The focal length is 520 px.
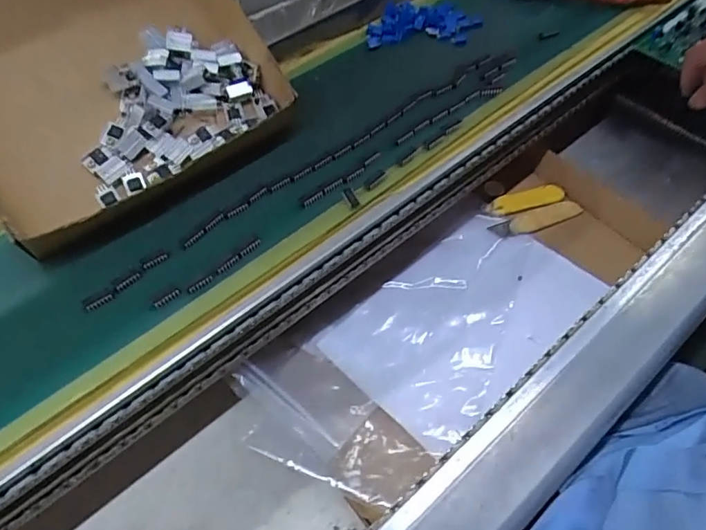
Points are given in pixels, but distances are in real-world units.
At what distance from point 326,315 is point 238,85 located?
0.206 m

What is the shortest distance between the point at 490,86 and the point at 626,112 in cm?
25.2

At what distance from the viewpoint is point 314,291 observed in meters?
0.384

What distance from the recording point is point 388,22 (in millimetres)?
528

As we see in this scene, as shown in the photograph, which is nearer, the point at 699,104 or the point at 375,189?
the point at 375,189

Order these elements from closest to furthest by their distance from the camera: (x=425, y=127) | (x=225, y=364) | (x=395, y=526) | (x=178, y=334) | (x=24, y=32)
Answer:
1. (x=395, y=526)
2. (x=178, y=334)
3. (x=225, y=364)
4. (x=425, y=127)
5. (x=24, y=32)

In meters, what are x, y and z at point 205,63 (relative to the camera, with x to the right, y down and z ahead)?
(-0.121, -0.166, 0.427)

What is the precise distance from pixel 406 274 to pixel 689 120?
0.292m

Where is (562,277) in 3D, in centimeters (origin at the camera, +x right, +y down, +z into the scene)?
(19.1, 1.2, 47.3)

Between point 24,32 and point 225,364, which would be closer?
point 225,364

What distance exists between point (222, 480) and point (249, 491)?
2.2cm

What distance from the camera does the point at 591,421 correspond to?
0.291 meters

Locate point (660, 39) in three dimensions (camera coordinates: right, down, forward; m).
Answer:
(0.305, -0.224, 0.516)

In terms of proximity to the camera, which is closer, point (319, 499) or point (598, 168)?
point (319, 499)

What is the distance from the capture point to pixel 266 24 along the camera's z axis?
58.0 centimetres

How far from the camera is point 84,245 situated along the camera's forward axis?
0.379m

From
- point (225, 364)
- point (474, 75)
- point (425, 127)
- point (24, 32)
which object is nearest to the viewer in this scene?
point (225, 364)

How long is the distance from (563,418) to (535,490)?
0.043m

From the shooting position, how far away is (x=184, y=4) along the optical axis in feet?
1.560

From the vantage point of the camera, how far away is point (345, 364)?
0.423m

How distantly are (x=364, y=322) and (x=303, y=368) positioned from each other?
68mm

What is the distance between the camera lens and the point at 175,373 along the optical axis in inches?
12.94

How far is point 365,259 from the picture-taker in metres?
0.404
